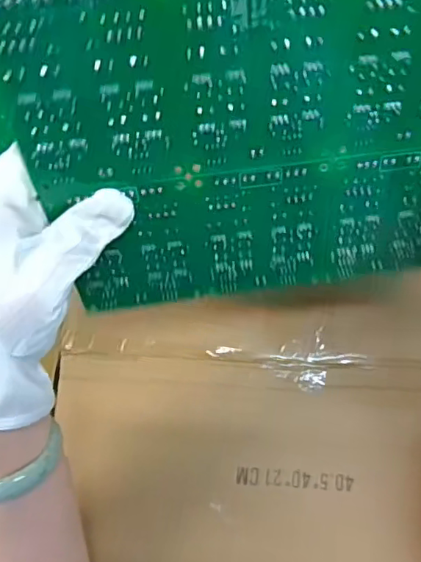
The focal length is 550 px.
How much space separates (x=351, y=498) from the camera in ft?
1.333

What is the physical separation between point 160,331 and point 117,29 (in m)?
0.273

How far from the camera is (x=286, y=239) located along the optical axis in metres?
0.299

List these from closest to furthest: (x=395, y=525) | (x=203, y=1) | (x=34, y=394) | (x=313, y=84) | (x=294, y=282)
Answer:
(x=203, y=1), (x=313, y=84), (x=34, y=394), (x=294, y=282), (x=395, y=525)

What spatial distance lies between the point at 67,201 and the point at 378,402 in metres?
0.288

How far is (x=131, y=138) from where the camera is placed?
0.808ft

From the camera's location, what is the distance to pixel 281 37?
0.725 ft

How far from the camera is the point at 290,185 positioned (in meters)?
0.273

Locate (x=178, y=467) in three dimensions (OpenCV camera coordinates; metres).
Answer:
(-0.024, 0.142, 0.415)

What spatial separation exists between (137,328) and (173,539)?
16.3cm

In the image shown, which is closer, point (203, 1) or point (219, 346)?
point (203, 1)

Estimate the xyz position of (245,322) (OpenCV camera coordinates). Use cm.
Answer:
(2.9, 3.5, 45.9)

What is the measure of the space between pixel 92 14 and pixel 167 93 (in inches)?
1.59

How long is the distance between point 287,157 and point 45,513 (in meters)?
0.248

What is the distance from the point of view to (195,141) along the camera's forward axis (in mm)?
250

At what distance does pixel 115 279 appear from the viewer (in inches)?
12.13

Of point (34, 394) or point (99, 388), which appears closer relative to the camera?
point (34, 394)

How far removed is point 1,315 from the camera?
0.246 metres

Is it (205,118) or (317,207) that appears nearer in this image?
(205,118)

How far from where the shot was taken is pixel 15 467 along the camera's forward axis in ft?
0.973

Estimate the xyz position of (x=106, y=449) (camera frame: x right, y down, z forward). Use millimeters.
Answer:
(-78, 128, 419)

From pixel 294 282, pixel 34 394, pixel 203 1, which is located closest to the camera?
pixel 203 1

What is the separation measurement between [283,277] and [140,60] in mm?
147
